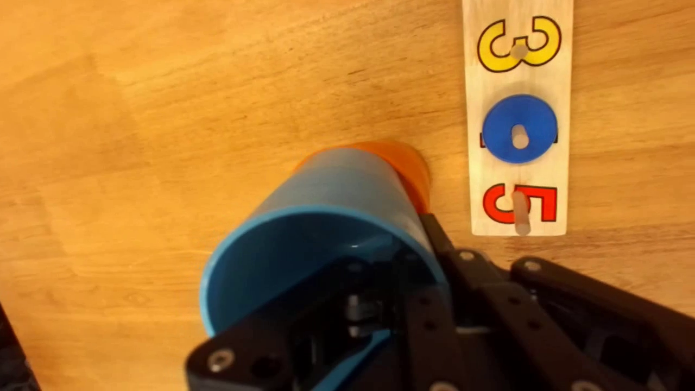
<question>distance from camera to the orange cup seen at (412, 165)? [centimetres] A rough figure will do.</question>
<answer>23 cm.</answer>
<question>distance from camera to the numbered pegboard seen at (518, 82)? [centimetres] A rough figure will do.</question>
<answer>22 cm.</answer>
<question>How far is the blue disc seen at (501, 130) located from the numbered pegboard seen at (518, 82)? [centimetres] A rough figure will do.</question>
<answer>3 cm.</answer>
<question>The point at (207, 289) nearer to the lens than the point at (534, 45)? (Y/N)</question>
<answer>Y.</answer>
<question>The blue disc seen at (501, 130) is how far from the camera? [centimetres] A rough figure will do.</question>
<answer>22 cm.</answer>
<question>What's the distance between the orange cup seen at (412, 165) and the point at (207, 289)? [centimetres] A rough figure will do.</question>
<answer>14 cm.</answer>
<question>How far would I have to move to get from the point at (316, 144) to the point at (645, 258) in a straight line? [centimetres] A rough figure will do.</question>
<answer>22 cm.</answer>
